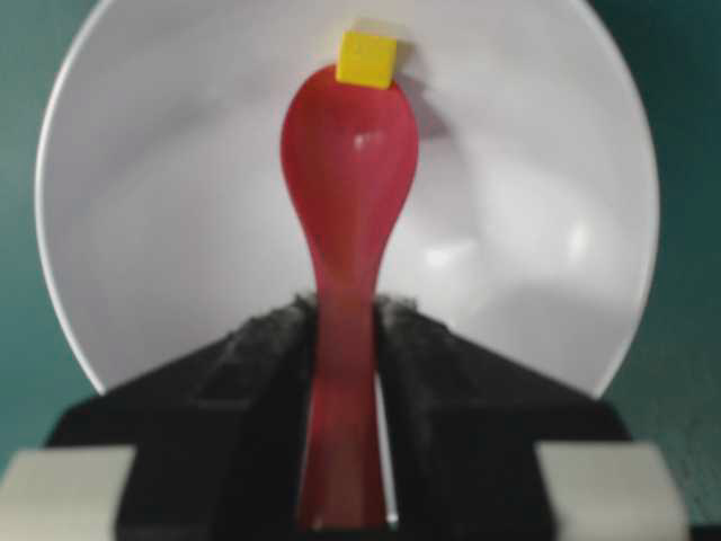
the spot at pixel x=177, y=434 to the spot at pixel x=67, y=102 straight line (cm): 15
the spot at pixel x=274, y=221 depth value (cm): 24
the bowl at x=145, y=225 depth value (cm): 23
